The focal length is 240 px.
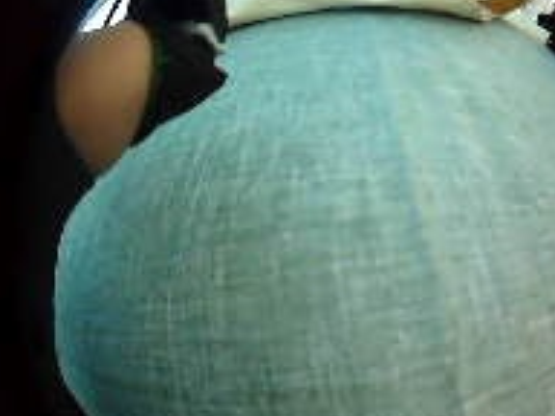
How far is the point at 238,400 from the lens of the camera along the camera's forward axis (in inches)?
1.57

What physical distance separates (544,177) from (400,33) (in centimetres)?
12.5

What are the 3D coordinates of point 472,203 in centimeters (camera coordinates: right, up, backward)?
(4.9, 0.2, -4.6)

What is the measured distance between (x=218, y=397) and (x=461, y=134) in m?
0.101

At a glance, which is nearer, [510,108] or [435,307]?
[435,307]

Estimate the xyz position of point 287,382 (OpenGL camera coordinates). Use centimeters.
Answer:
(-0.1, -3.4, -3.9)

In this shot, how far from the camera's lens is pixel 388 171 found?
0.057 metres

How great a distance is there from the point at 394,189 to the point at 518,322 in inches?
1.84

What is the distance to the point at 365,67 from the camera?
0.291 feet

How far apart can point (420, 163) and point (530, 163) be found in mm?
46

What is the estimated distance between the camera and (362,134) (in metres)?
0.067

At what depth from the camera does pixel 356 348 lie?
0.039 metres

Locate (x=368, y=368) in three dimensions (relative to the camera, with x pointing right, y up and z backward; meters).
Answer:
(0.015, -0.031, -0.036)

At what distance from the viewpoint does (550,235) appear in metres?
0.034

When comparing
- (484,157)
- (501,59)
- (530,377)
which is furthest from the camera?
(501,59)

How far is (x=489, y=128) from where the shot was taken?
58 millimetres

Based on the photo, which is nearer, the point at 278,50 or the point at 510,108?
the point at 510,108

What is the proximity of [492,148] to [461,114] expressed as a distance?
19 millimetres

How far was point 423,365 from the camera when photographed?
33 mm

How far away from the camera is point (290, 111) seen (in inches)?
3.13

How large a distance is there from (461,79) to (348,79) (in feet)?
0.180

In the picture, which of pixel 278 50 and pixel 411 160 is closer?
pixel 411 160

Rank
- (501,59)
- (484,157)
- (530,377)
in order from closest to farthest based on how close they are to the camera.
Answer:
(530,377) → (484,157) → (501,59)
